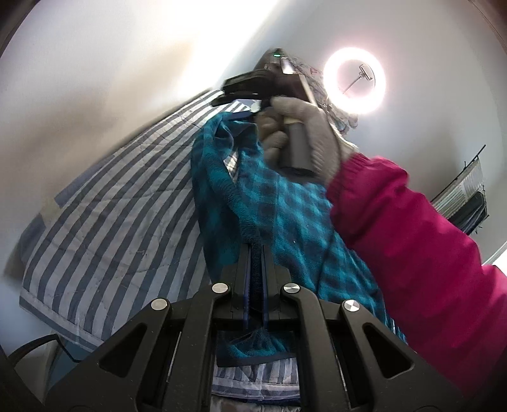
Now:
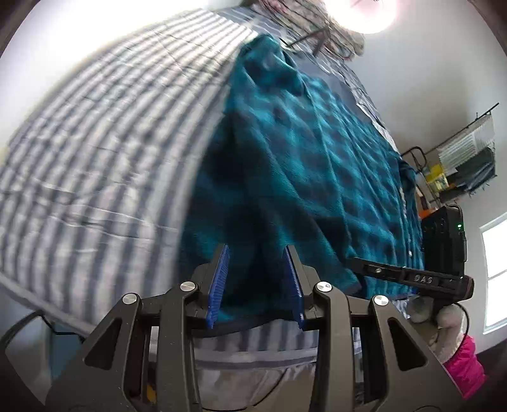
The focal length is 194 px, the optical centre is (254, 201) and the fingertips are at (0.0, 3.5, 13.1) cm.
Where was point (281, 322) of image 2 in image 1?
[279, 363]
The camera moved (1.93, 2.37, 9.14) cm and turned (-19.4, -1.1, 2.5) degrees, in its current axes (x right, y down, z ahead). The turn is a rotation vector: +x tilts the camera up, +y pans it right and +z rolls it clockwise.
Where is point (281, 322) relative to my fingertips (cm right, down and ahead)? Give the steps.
Match in image 1: (279, 363)
Lens distortion: too large to triangulate
Depth by eye: about 15.8 cm
Right of the camera: about 2.5 cm
Down from the camera: about 11.6 cm
From the fingertips = (right, down, depth) - fingertips = (2.5, 11.6, 15.8) - (0.0, 3.5, 13.1) = (2.5, 8.1, 2.7) cm
Is that point where the fingertips would close? no
